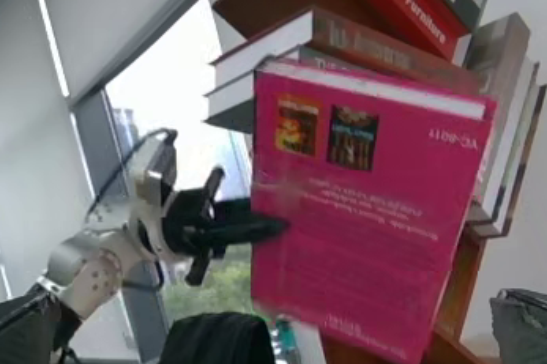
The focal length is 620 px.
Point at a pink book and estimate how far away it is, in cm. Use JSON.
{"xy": [368, 158], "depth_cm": 44.3}
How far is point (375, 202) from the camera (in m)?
0.452
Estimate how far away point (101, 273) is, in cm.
56.5
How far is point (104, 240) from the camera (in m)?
0.566
